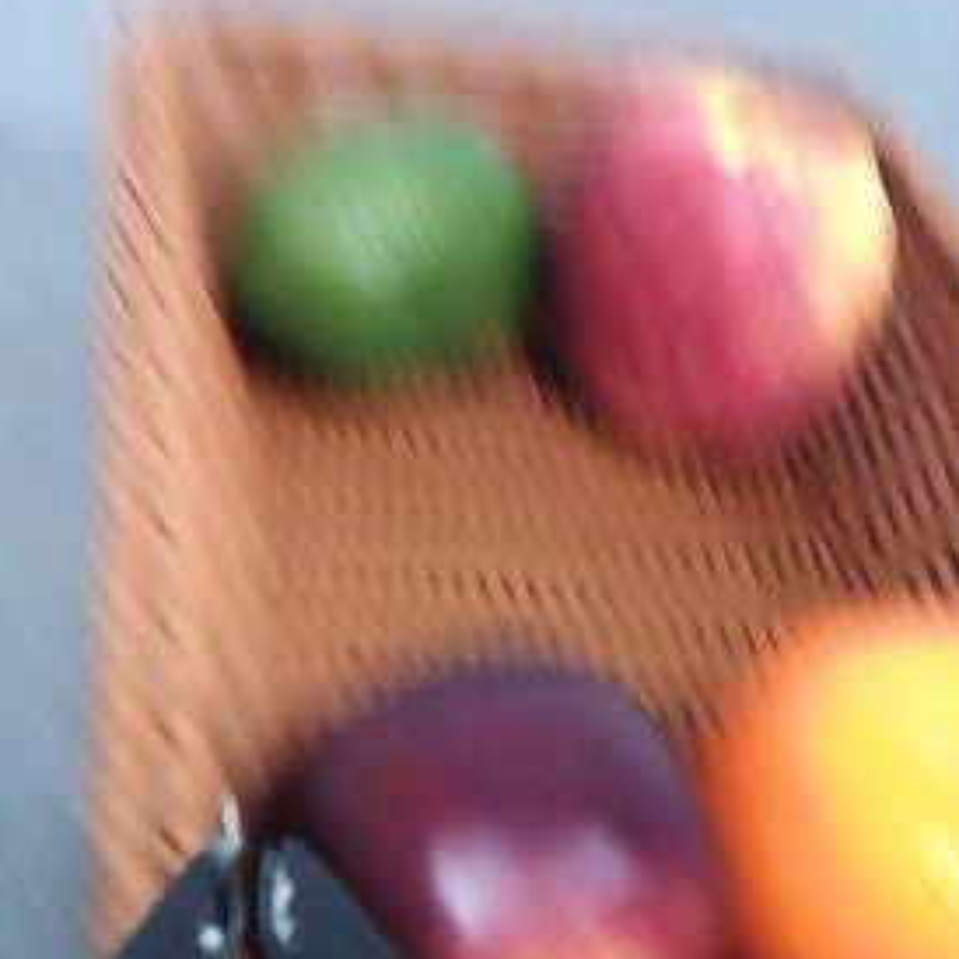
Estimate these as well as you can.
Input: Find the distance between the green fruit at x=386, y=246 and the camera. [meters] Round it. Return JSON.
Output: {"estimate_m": 0.33}
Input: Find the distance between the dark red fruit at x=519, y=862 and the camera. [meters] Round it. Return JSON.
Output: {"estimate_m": 0.20}
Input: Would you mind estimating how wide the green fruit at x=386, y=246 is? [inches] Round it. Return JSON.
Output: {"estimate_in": 3}
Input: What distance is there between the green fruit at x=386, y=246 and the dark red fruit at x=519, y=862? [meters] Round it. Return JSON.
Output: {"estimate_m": 0.16}
